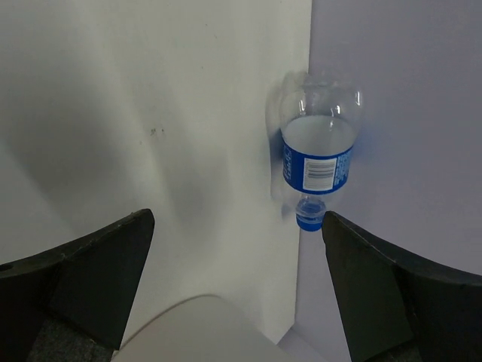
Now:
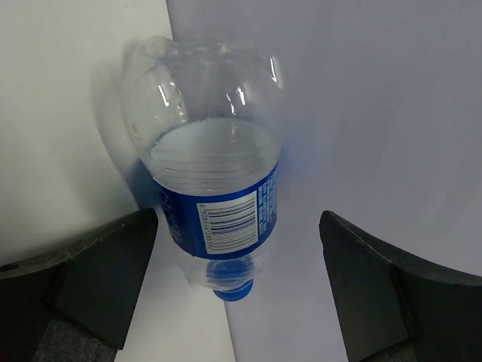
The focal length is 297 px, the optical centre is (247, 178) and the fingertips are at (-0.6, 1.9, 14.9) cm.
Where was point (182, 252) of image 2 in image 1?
[288, 187]
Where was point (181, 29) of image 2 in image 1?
[314, 63]
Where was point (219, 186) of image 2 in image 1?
[317, 151]
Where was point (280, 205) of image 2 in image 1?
[351, 171]
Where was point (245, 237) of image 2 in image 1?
[325, 183]
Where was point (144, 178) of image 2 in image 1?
[278, 140]
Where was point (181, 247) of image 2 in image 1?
[289, 183]
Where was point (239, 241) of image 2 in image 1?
[321, 185]
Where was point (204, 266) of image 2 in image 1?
[299, 196]
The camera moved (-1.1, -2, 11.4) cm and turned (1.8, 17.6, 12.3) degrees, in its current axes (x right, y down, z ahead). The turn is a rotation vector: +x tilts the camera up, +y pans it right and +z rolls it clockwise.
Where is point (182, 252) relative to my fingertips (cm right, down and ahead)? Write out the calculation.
Same point in image 1: (288, 187)
Lens distortion: small
Without the rotation = (288, 187) rotated by (-1.8, -17.6, -12.3) degrees = (199, 197)
Shift in y = 197 - 252 = -55 px
Pixels from centre = 197 - 178 = 19 px
Depth = (focal length · move down - pixels from centre · move ahead) / shift = (297 · (-2) - 19 · 11.4) / (-55) = (-594 - 216.6) / (-55) = -810.6 / (-55) = 14.7 cm
Right of the camera = (x - centre x) · depth / focal length = (182 - 247) · 14.7 / 297 = -3.2 cm
Down from the camera = (y - centre y) · depth / focal length = (252 - 178) · 14.7 / 297 = 3.7 cm
From the fingertips = (right, down, depth) - fingertips = (-3.2, 3.7, 14.7) - (-0.6, 1.9, 14.9) = (-2.6, 1.8, -0.2) cm
Would the fingertips close on that exact spot? maybe
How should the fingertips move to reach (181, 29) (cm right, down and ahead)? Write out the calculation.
Same point in image 1: (314, 63)
Lens distortion: small
Without the rotation = (314, 63) rotated by (-1.8, -17.6, -12.3) degrees = (198, 73)
Shift in y = 73 - 29 = 44 px
Pixels from centre = 73 - 178 = -105 px
Depth = (focal length · move down - pixels from centre · move ahead) / shift = (297 · (-2) - (-105) · 11.4) / 44 = (-594 - (-1197)) / 44 = 603 / 44 = 13.7 cm
Right of the camera = (x - centre x) · depth / focal length = (181 - 247) · 13.7 / 297 = -3.0 cm
Down from the camera = (y - centre y) · depth / focal length = (29 - 178) · 13.7 / 297 = -6.9 cm
From the fingertips = (right, down, depth) - fingertips = (-3.0, -6.9, 13.7) - (-0.6, 1.9, 14.9) = (-2.4, -8.8, -1.2) cm
Would the fingertips close on that exact spot? no
